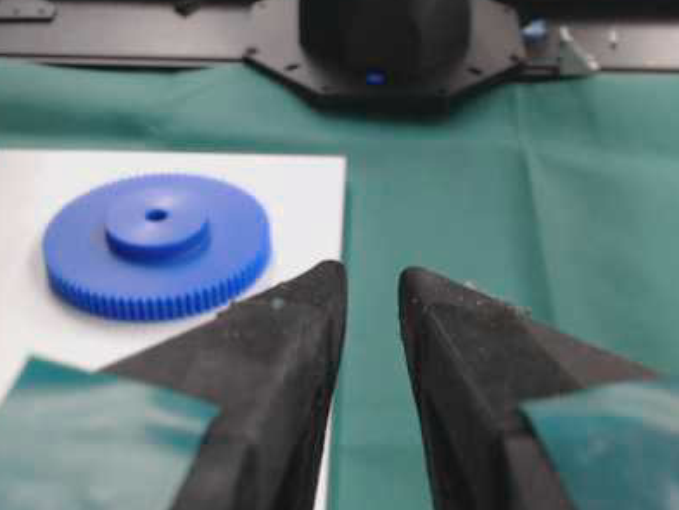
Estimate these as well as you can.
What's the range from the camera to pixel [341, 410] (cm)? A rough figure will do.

51 cm

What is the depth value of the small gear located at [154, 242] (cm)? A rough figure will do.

58 cm

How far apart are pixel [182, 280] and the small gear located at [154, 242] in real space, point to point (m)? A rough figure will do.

0.03 m

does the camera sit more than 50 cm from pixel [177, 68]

yes

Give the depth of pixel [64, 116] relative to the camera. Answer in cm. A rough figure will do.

75 cm

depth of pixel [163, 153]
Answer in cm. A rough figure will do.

72 cm

